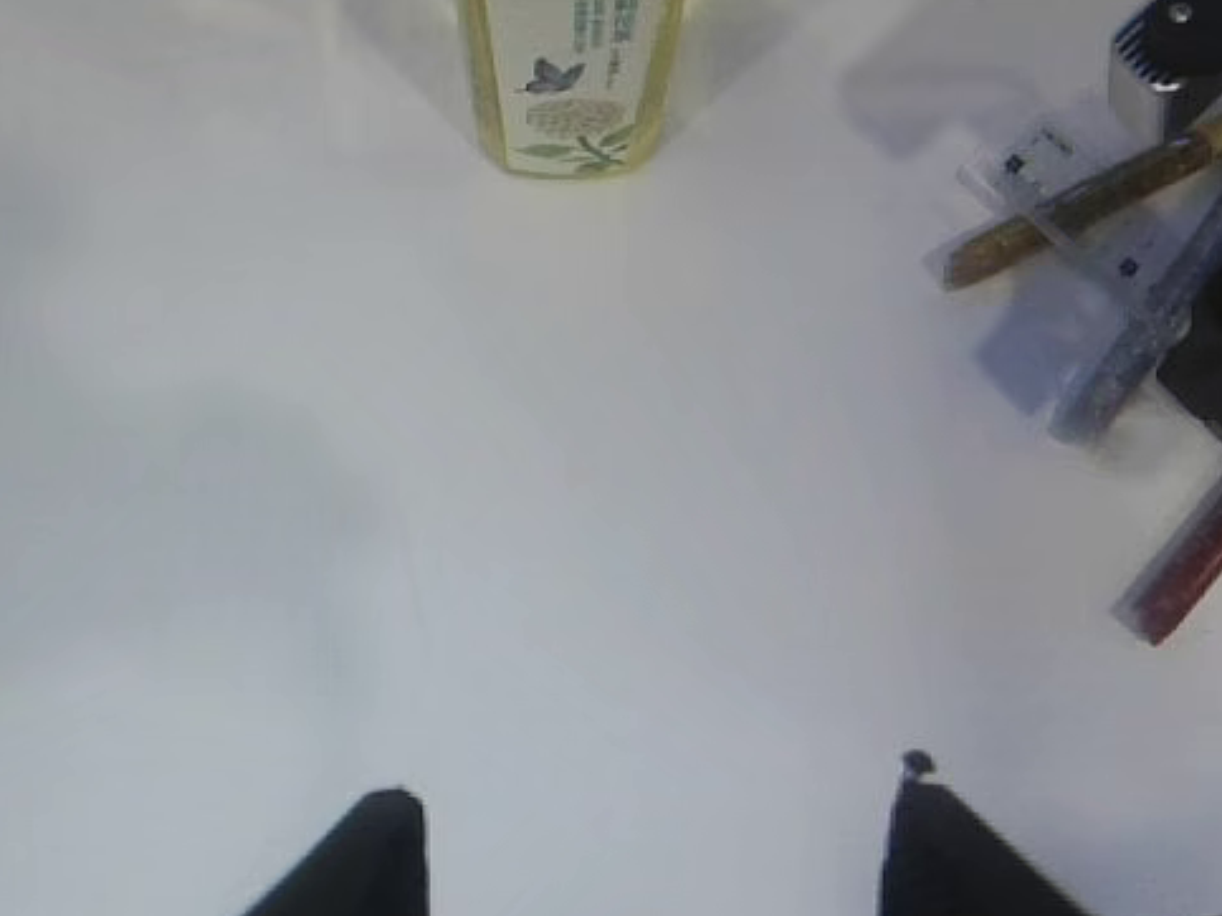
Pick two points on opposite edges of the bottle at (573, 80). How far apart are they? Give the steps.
Actual size ≈ 5.4 cm
Endpoints: (474, 80), (666, 80)
Size in the image = 666 − 474 = 192 px
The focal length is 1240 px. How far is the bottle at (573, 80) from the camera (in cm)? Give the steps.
Depth = focal length × actual size / size in the image = 1240 × 5.4 / 192 = 34.9 cm
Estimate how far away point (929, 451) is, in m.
0.41
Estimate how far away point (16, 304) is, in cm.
39.4
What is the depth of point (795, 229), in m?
0.41
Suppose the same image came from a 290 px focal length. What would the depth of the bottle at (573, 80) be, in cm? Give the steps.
Depth = focal length × actual size / size in the image = 290 × 5.4 / 192 = 8.2 cm
